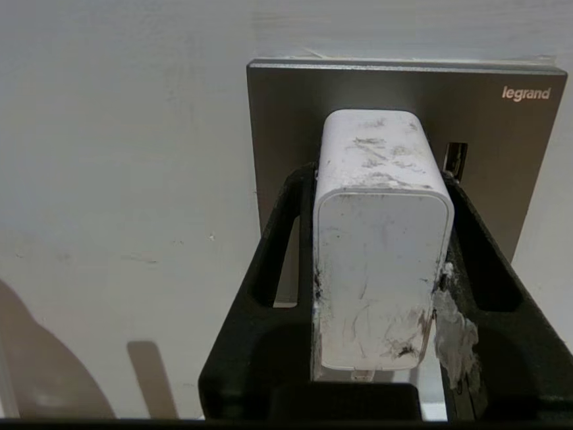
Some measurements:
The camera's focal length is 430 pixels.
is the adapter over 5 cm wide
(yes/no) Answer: no
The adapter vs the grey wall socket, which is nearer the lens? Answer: the adapter
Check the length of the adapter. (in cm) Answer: about 7.2 cm
